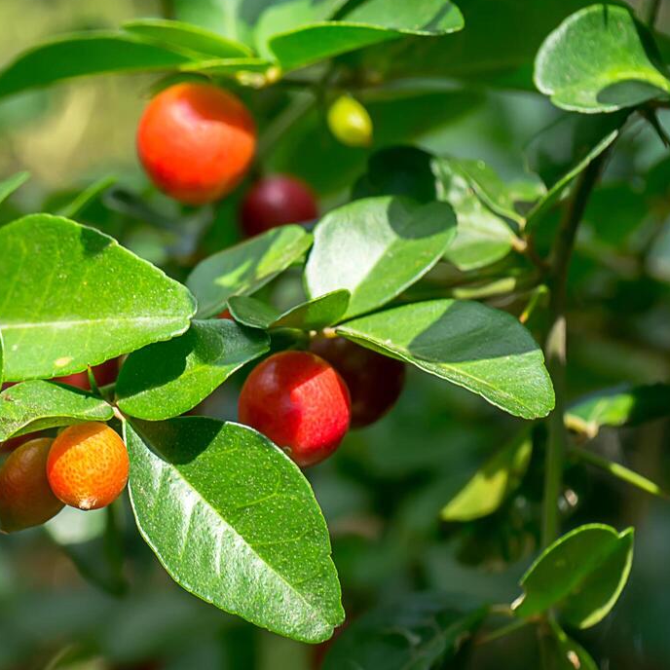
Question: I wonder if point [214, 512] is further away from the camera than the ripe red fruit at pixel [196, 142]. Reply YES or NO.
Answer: NO

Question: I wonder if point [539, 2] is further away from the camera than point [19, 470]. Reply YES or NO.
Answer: YES

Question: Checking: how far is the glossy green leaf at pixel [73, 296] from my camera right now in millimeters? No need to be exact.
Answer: 222 mm

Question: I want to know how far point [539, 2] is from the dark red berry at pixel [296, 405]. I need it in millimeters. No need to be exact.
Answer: 67 mm

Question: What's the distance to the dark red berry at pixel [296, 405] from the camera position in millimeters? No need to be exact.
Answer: 222 mm

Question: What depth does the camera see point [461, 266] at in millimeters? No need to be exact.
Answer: 246 mm

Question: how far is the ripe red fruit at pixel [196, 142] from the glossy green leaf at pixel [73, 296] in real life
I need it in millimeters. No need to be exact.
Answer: 39 mm

